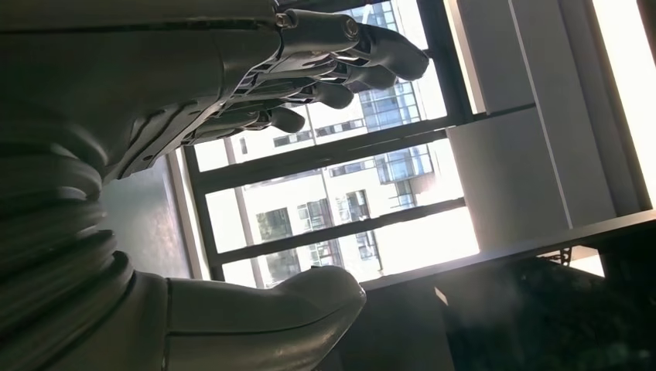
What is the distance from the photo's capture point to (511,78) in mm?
1993

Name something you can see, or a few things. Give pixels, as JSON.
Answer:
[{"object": "window", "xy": [347, 209]}]

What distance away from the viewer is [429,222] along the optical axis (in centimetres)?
210.8

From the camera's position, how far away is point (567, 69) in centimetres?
191.3

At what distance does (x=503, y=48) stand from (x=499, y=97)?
299 millimetres

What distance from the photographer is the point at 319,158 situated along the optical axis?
2127 millimetres

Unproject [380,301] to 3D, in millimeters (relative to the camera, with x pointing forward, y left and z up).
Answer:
(302, -46, -103)

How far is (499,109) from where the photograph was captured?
199.4 cm

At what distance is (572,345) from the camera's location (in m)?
0.301

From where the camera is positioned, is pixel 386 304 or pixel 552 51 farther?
pixel 552 51

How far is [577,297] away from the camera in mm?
306

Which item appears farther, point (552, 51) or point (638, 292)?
point (552, 51)

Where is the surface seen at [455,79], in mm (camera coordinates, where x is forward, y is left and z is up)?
(2065, -784, 679)

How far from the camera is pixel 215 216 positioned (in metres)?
2.154

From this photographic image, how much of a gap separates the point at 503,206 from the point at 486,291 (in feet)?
5.965

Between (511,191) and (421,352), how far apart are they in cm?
189.5

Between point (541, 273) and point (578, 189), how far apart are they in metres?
1.946
